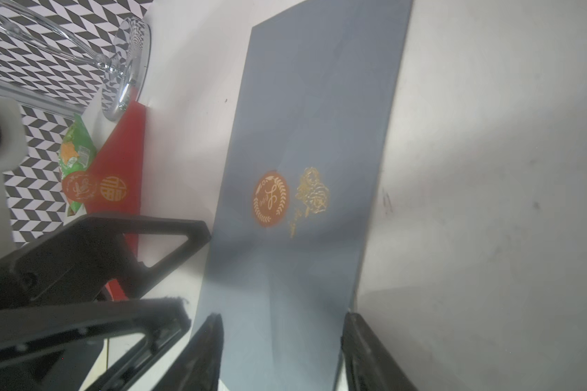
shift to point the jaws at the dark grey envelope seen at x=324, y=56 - Right: 2.7 centimetres, then up: 9.2 centimetres.
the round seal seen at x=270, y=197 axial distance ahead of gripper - 5.5 centimetres.
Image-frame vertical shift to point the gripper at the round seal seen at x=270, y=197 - Up.
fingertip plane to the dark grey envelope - 7.6 centimetres.
